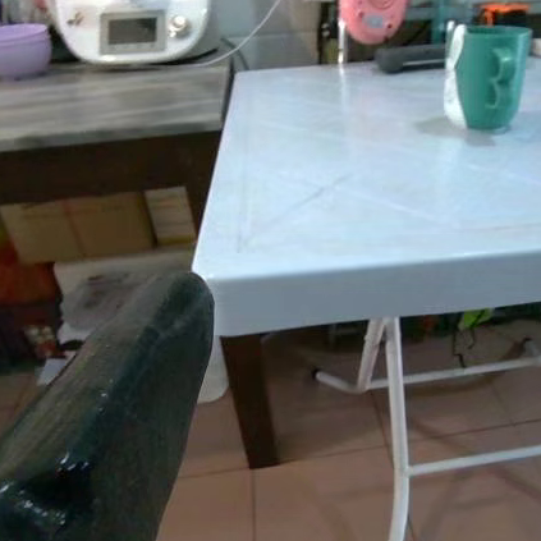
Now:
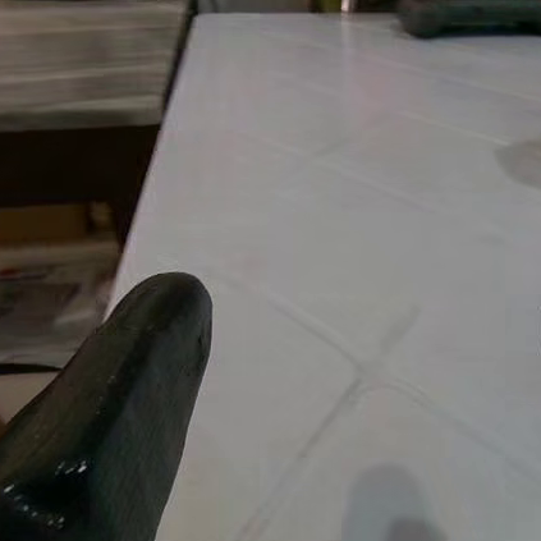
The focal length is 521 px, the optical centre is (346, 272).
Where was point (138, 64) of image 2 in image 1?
[202, 100]
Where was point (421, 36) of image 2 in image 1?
[390, 72]
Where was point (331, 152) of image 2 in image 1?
[318, 128]
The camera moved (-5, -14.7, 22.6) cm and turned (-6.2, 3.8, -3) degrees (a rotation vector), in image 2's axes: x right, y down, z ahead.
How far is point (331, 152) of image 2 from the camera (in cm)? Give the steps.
Match in image 1: (318, 128)
Lens distortion: small
Corrected for the turn = (318, 128) rotated by (6.2, -3.8, 3) degrees = (291, 62)
Parallax in y = 62 - 152 = -90 px
Pixels from centre = 62 - 272 = -210 px
Depth = (focal length * move down - pixels from centre * move ahead) / parallax = (521 * (-14.7) - (-210) * 22.6) / (-90) = (-7658.7 - (-4746)) / (-90) = -2912.7 / (-90) = 32.4 cm
